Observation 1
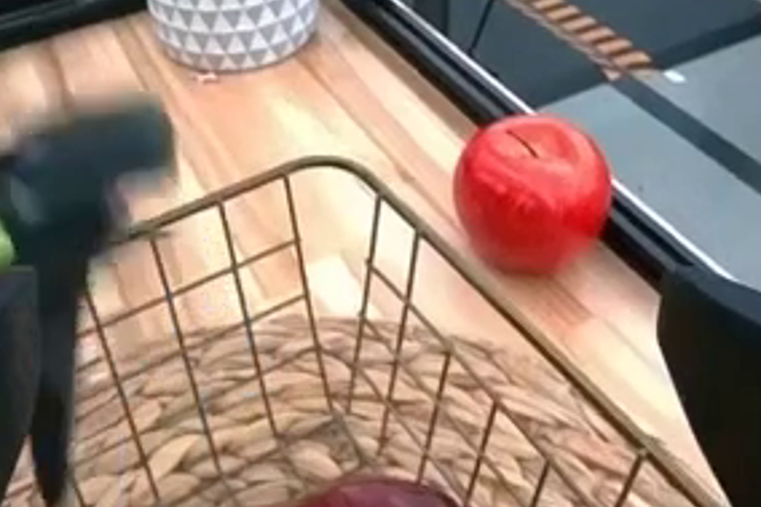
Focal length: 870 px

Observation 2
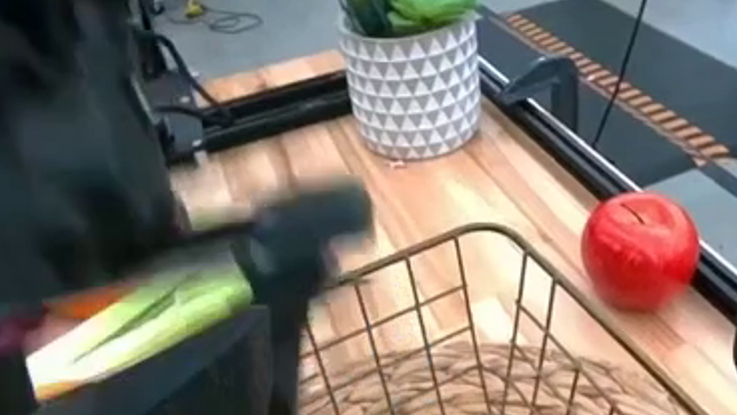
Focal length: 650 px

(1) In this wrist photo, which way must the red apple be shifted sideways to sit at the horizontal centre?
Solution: Left.
